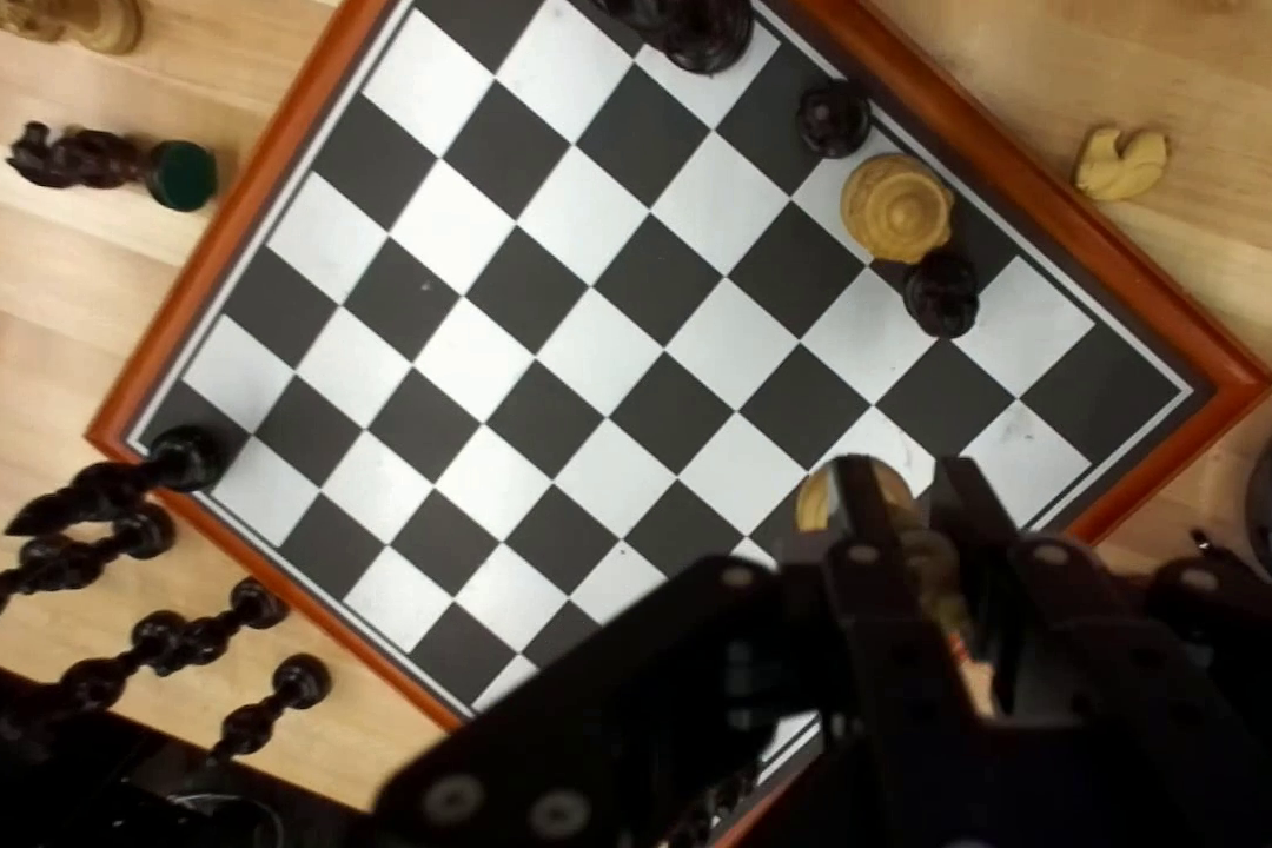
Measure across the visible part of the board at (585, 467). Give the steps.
Real size ≈ 36.5 cm
Edges: (403, 692), (919, 57)
Size in pixels = √((919 - 403)² + (692 - 57)²) = 818 px
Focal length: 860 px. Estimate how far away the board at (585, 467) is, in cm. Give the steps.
Depth = focal length · real size / size in pixels = 860 · 36.5 / 818 = 38.4 cm
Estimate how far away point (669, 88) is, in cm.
32.7
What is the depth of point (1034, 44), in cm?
32.5
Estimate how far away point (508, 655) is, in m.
0.40
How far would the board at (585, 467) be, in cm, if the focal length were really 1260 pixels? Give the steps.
Depth = focal length · real size / size in pixels = 1260 · 36.5 / 818 = 56.2 cm
